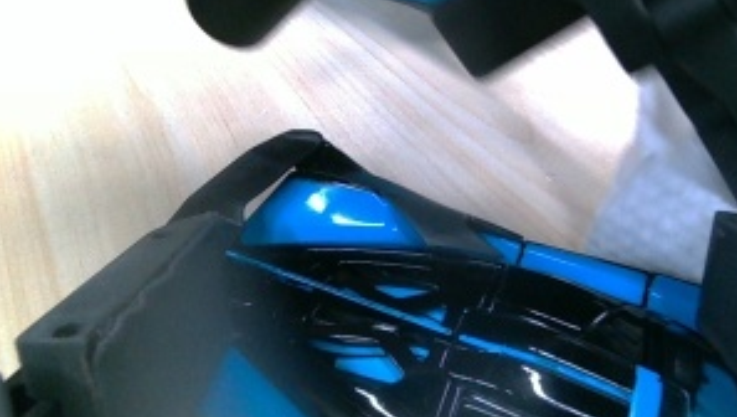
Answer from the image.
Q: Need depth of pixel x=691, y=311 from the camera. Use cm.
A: 8.3 centimeters
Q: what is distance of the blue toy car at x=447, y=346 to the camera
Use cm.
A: 8.3 centimeters
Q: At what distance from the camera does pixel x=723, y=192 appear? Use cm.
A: 9.7 centimeters
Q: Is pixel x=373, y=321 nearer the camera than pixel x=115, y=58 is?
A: Yes
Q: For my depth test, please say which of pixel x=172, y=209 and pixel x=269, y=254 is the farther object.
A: Pixel x=172, y=209
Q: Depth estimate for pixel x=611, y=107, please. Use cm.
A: 16.0 centimeters
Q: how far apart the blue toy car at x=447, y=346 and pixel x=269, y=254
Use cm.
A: 3.6 centimeters
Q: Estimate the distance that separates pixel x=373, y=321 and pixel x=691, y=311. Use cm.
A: 5.2 centimeters
